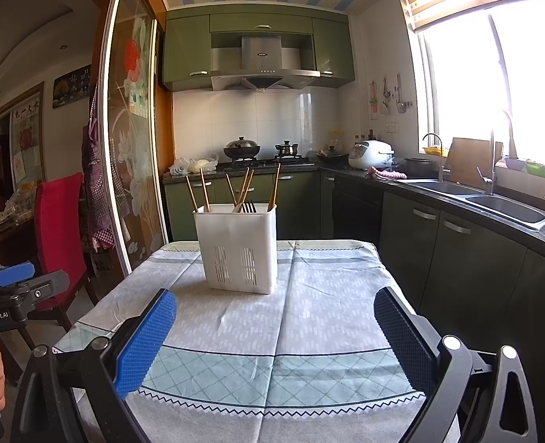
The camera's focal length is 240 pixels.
Tell me how far into the scene the spot at pixel (142, 121) sits, measured from the camera. Answer in a sentence.
The camera sees the spot at pixel (142, 121) at a depth of 1.35 m.
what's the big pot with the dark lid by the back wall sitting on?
it's sitting on the stove on the back counter.
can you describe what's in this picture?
a kitchen with green cabinets and a dark counter, seen past gripper fingers with blue pads, with a white container of chopsticks and a fork on a cloth-covered table.
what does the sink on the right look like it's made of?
stainless steel or similar metal
